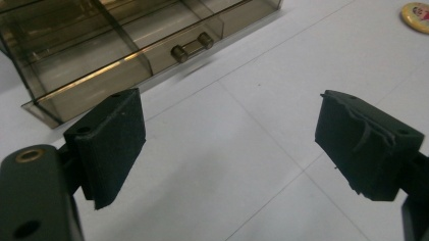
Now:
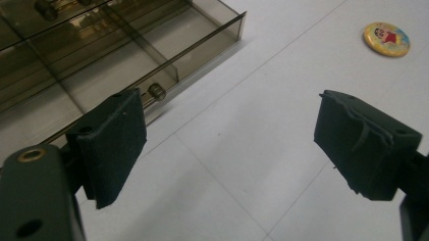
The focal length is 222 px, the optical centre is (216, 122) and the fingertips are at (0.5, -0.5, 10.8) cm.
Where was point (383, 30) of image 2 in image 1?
[421, 9]
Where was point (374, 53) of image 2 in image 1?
[411, 30]
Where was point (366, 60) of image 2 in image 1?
[402, 35]
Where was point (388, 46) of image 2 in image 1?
[426, 23]
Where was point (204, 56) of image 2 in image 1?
[247, 17]
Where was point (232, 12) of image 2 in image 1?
out of view
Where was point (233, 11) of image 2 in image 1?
out of view
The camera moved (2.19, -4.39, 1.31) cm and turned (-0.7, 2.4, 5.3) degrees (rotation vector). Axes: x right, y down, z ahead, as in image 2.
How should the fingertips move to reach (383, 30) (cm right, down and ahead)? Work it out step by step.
Same point in image 1: (421, 9)
Lens distortion: small
Without the rotation = (421, 9) rotated by (0.7, -2.4, -5.3) degrees = (395, -8)
Disparity in y = -8 - 30 = -38 px
Pixels from centre = -8 - 122 = -130 px
Depth = (focal length · move down - pixels from centre · move ahead) / disparity = (222 · (-4.39) - (-130) · 1.31) / (-38) = (-974.58 - (-170.3)) / (-38) = -804.28 / (-38) = 21.2 cm
Right of the camera ≈ 16.1 cm
Down from the camera ≈ -8.9 cm
From the fingertips = (right, down, depth) - fingertips = (16.1, -8.9, 21.2) - (0.5, -0.5, 10.8) = (15.6, -8.4, 10.4) cm
Between the fingers? no
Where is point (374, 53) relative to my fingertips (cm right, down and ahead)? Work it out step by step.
Same point in image 1: (411, 30)
Lens distortion: small
Without the rotation = (411, 30) rotated by (0.7, -2.4, -5.3) degrees = (387, 13)
Disparity in y = 13 - 53 = -40 px
Pixels from centre = 13 - 122 = -109 px
Depth = (focal length · move down - pixels from centre · move ahead) / disparity = (222 · (-4.39) - (-109) · 1.31) / (-40) = (-974.58 - (-142.79)) / (-40) = -831.79 / (-40) = 20.8 cm
Right of the camera ≈ 15.0 cm
Down from the camera ≈ -6.5 cm
From the fingertips = (right, down, depth) - fingertips = (15.0, -6.5, 20.8) - (0.5, -0.5, 10.8) = (14.5, -6.0, 10.0) cm
Between the fingers? no
